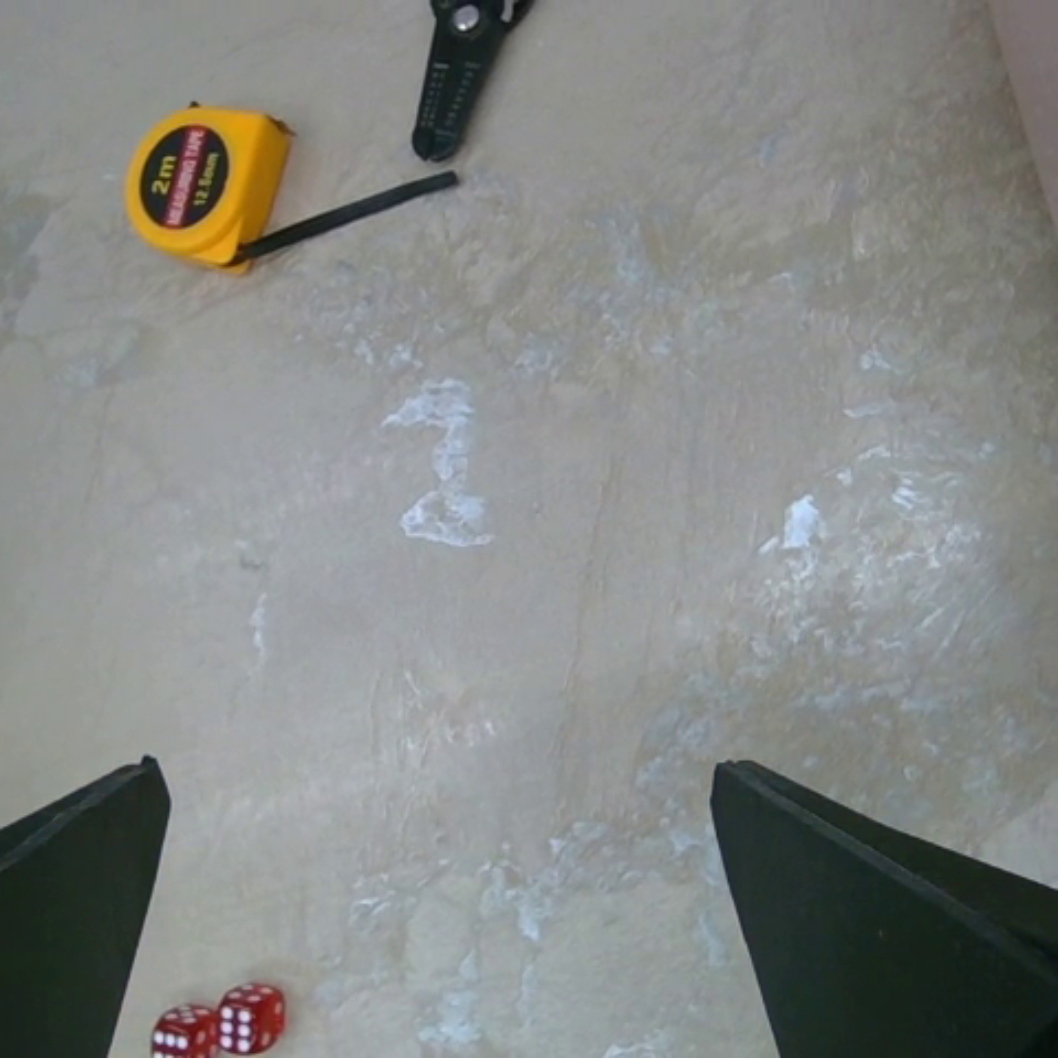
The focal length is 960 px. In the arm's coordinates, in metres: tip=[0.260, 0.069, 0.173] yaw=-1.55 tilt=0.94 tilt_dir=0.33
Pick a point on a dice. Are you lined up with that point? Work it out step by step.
Dice: pixel (252, 1012)
Where the gripper would land, going straight down: (648, 724)
Gap right in the image ≈ -0.139 m
Gap up in the image ≈ -0.098 m
Image right, in the arm's axes = (cos(yaw), sin(yaw)) = (cos(-1.55), sin(-1.55)) = (0.021, -1.000)
Image up, in the arm's axes = (-sin(yaw), cos(yaw)) = (1.000, 0.021)
Move = gap right · image right + gap up · image up = -0.139 · (0.021, -1.000) + (-0.098) · (1.000, 0.021) = (-0.101, 0.137) m
New position = tip + move = (0.260, 0.069) + (-0.101, 0.137) = (0.159, 0.206) m
Distance to move = √((-0.101)² + 0.137²) = 0.170 m
Lined up (within 0.02 m)? 0.170 ≥ 0.02, so no
